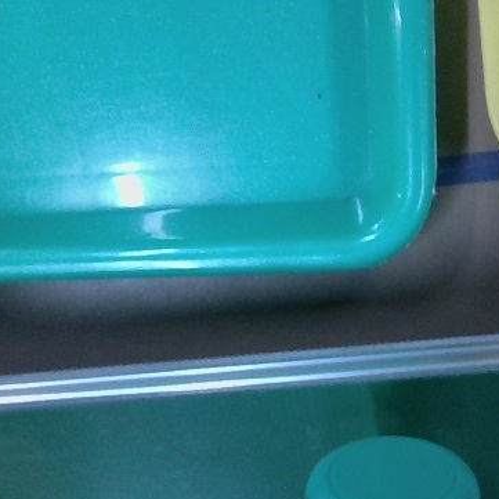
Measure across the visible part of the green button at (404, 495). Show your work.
Actual size ≈ 3.9 cm
Edges: (306, 495), (478, 495)
Size in the image = 478 - 306 = 172 px
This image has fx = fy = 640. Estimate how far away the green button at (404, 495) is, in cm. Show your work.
Distance = focal length * actual size / size in the image = 640 * 3.9 / 172 = 14.5 cm
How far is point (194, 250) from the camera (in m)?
0.23
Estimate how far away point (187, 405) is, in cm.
19.6
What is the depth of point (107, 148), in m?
0.25
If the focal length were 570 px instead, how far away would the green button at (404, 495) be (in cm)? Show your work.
Distance = focal length * actual size / size in the image = 570 * 3.9 / 172 = 12.9 cm
